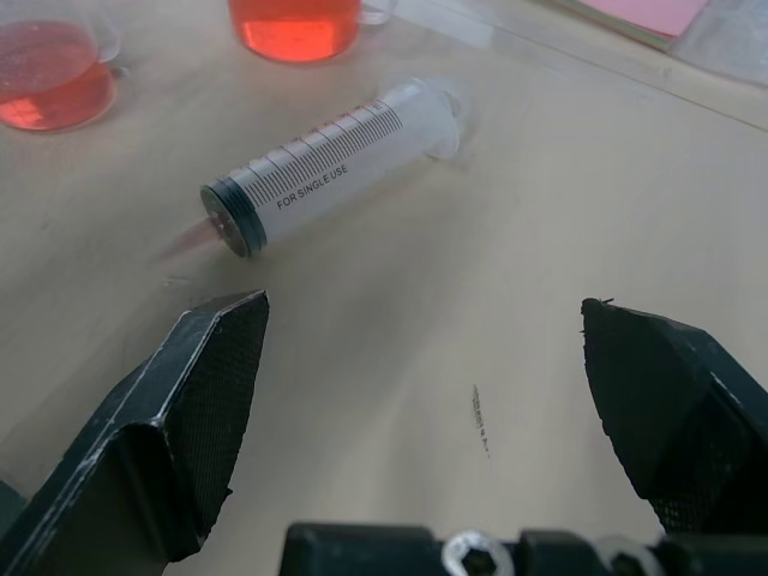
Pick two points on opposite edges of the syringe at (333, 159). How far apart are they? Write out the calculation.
True span ≈ 3.5 cm
Edges: (318, 129), (353, 196)
Apparent span = √((353 - 318)² + (196 - 129)²) = 76 px
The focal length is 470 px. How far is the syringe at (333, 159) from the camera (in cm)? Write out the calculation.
Depth = focal length · true span / apparent span = 470 · 3.5 / 76 = 21.6 cm
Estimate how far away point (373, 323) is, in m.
0.193
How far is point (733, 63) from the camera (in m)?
0.314
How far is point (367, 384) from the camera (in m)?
0.180
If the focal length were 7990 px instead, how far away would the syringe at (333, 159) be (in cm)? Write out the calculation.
Depth = focal length · true span / apparent span = 7990 · 3.5 / 76 = 368.0 cm
